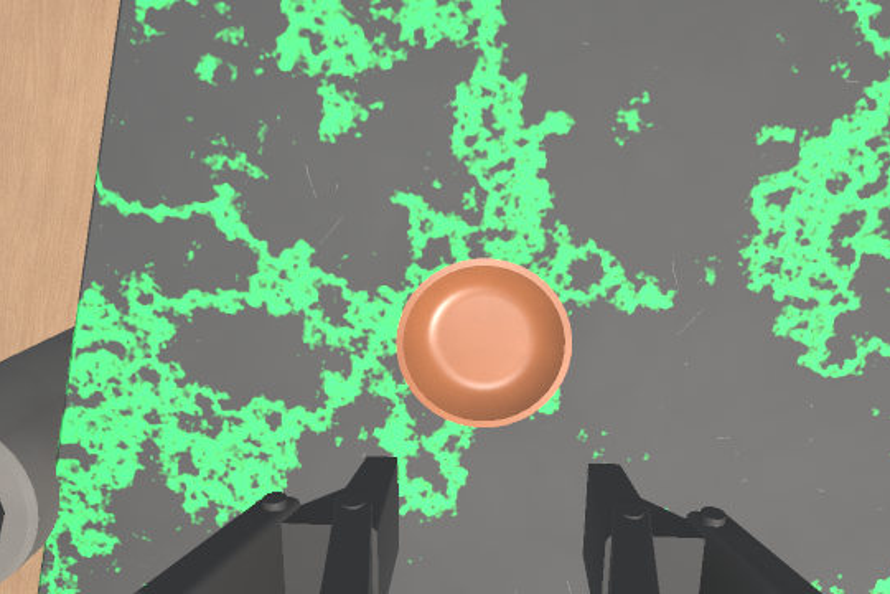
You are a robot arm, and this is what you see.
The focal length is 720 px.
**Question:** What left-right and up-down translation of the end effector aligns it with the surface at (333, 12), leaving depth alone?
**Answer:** 6.7 centimetres to the left, 12.6 centimetres up

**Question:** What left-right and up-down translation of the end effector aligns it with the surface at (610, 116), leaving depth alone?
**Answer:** 4.7 centimetres to the right, 8.5 centimetres up

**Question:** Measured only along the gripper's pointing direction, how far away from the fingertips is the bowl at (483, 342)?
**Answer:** 15.5 centimetres

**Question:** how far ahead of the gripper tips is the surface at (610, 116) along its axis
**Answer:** 16.4 centimetres

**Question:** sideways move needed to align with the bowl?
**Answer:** 0.5 centimetres to the left

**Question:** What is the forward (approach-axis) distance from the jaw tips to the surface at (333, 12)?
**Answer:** 16.1 centimetres

